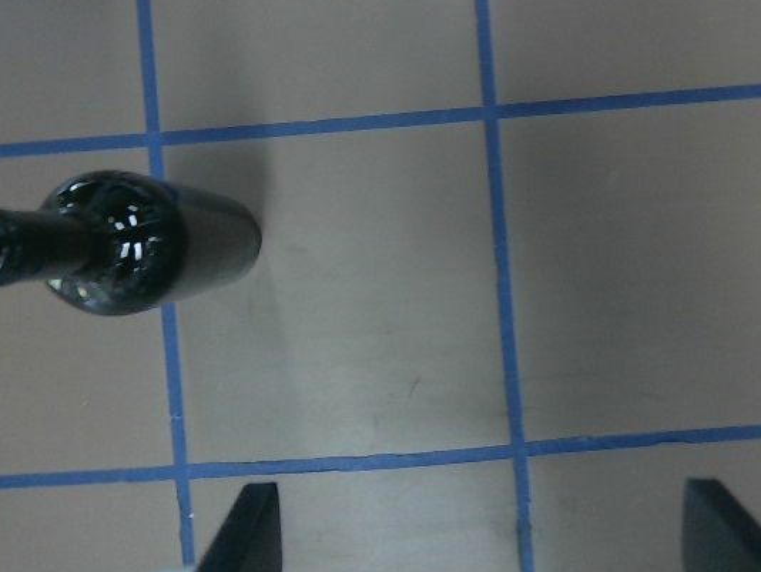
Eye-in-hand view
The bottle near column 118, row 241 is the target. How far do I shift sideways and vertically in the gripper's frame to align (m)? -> left by 0.147 meters; up by 0.051 meters
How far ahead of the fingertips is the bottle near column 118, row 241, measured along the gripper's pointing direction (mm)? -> approximately 136 millimeters
